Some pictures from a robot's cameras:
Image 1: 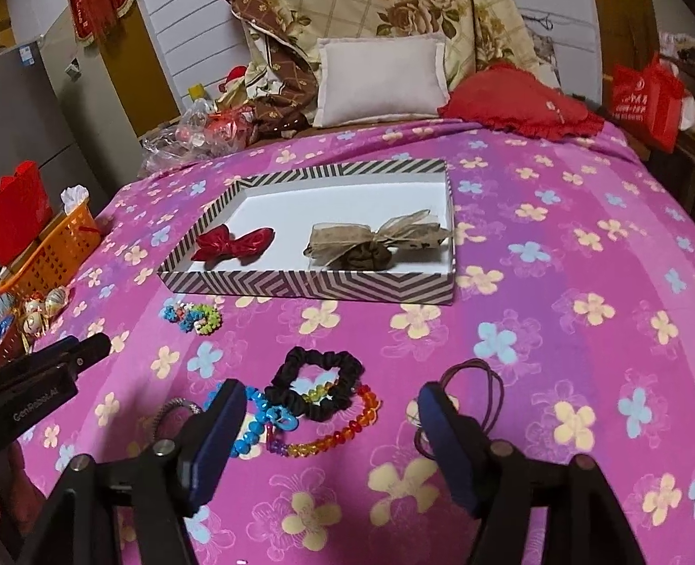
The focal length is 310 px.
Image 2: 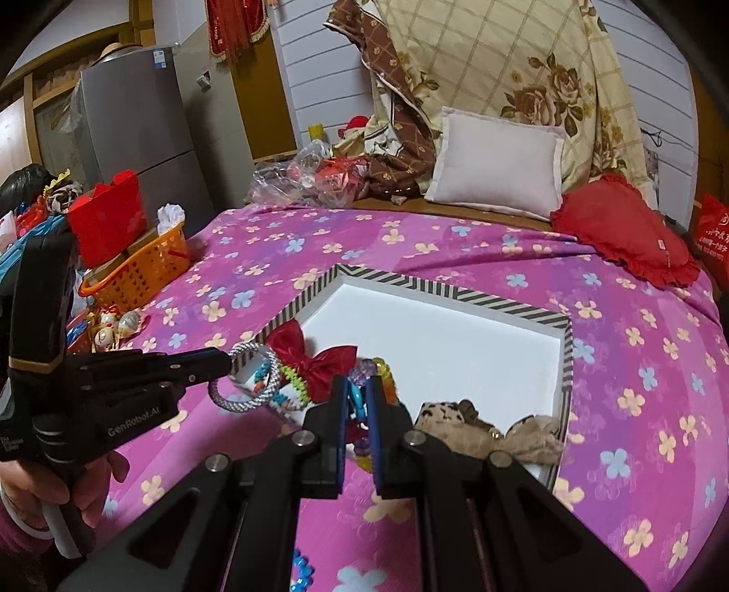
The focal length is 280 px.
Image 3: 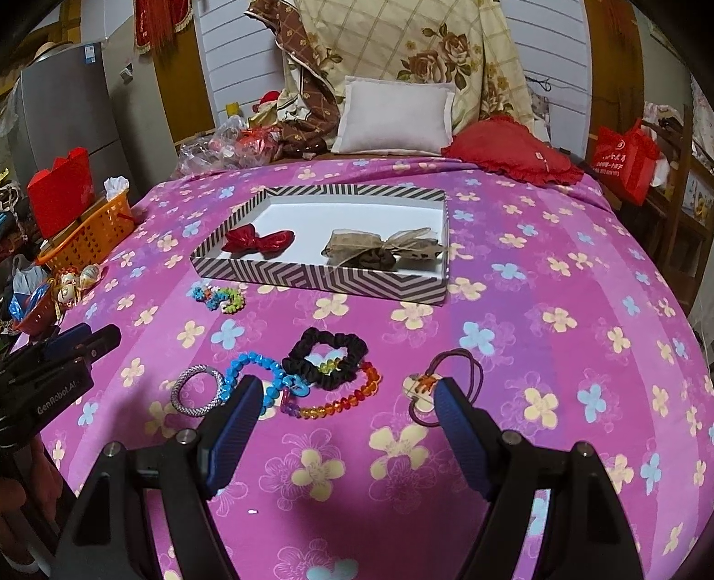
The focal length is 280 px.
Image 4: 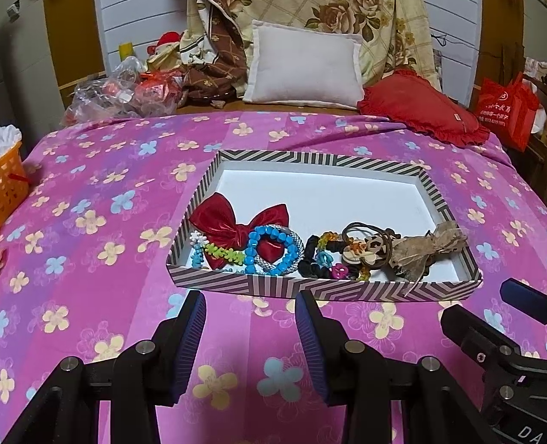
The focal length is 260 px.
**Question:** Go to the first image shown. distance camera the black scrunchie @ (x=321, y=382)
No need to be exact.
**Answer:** 224 mm.

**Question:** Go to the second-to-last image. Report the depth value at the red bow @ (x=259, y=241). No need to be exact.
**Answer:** 364 mm.

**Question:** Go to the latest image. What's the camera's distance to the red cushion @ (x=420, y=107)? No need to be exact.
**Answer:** 609 mm.

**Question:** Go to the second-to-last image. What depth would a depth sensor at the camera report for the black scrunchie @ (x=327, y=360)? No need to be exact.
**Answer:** 233 mm.

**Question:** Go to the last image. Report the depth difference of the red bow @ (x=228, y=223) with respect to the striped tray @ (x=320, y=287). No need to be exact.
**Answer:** 59 mm.

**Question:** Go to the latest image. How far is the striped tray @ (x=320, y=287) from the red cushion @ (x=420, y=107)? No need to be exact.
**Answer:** 661 mm.

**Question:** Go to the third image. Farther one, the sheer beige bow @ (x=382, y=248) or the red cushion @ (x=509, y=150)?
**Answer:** The red cushion.

